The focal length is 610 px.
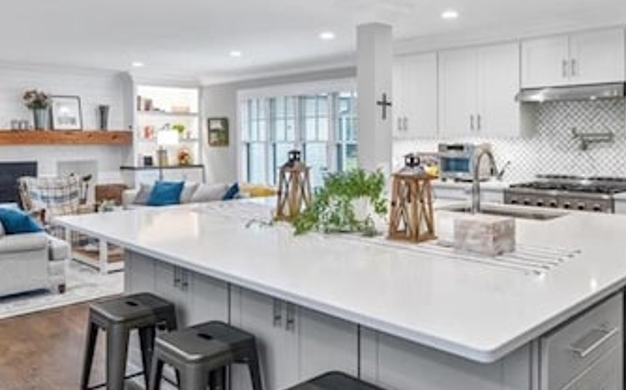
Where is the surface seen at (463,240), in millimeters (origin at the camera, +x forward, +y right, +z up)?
(2314, 575, -172)

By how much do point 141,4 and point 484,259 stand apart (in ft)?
12.2

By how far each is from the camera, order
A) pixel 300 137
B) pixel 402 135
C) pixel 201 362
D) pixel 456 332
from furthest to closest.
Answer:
pixel 300 137, pixel 402 135, pixel 201 362, pixel 456 332

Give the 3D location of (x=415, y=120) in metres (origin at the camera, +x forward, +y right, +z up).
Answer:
(6.56, 1.11, 0.81)

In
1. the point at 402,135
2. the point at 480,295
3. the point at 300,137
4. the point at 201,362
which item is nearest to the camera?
the point at 480,295

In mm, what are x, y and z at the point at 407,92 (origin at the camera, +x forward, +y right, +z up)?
(6588, 1035, 1119)

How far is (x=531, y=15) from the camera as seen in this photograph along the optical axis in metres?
5.13

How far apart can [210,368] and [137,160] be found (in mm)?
8014

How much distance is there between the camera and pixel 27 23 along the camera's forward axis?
5.59m

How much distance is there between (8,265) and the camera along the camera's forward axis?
16.5ft

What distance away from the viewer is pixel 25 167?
8734mm

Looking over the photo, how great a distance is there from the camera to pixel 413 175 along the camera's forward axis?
8.33ft

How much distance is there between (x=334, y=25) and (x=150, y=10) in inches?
65.2

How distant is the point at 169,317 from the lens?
2.81 metres

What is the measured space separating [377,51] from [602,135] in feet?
7.43

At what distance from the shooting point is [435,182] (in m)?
6.43

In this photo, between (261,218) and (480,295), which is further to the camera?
(261,218)

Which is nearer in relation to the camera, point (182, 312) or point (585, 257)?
point (585, 257)

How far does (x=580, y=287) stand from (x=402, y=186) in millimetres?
933

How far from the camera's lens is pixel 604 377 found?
76.2 inches

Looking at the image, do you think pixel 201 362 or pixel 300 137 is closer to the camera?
pixel 201 362

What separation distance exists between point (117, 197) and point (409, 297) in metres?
7.84

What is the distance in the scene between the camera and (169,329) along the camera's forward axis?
111 inches
